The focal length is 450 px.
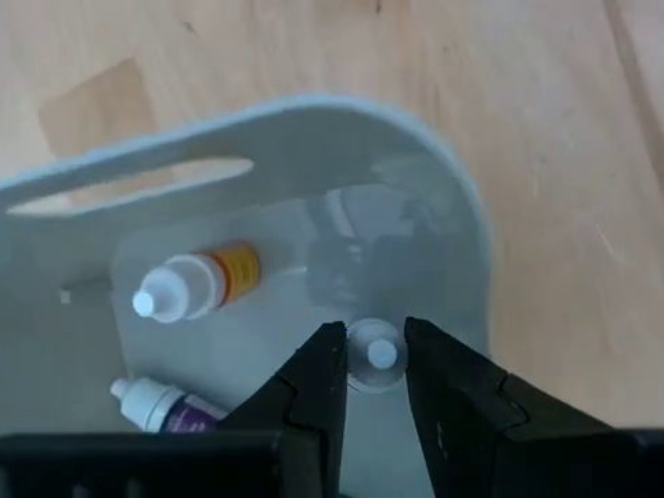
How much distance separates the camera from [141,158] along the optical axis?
0.235 ft

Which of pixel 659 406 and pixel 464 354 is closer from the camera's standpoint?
pixel 464 354

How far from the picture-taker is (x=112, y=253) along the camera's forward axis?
157 millimetres

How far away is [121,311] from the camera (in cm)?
16.4

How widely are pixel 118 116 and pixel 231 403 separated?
0.360 ft

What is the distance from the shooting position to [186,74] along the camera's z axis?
15.1cm

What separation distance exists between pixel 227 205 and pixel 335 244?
1.44 inches

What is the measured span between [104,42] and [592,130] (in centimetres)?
16.1

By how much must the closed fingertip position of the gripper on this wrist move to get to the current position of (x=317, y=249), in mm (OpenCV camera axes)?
(-14, -20, 33)

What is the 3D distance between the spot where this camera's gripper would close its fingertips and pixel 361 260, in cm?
3.5

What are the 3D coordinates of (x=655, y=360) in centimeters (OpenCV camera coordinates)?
(8.9, 3.1, 12.3)

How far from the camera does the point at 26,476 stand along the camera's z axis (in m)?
0.04

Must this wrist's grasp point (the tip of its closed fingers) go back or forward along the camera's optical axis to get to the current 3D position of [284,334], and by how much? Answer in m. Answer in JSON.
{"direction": "forward", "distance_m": 0.040}

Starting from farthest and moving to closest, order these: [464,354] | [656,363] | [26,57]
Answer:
[26,57] → [656,363] → [464,354]

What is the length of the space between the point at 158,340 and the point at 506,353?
4.69 inches

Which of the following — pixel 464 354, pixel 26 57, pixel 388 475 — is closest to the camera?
pixel 464 354

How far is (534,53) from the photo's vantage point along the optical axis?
0.12m

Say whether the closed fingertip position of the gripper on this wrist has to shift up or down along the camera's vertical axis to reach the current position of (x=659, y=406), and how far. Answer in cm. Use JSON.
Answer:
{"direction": "down", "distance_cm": 2.4}

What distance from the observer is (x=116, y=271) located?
16.1 cm

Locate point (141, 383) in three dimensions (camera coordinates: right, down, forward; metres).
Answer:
(-0.066, 0.047, 0.154)

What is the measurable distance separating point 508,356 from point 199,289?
9.1cm

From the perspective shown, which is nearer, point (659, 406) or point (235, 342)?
point (659, 406)

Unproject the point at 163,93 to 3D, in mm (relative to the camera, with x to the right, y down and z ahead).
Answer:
(-58, -53, 154)

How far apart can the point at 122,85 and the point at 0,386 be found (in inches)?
4.09

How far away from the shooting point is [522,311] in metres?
0.13

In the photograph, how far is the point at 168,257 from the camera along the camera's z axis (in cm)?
15.6

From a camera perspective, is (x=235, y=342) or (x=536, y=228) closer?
(x=536, y=228)
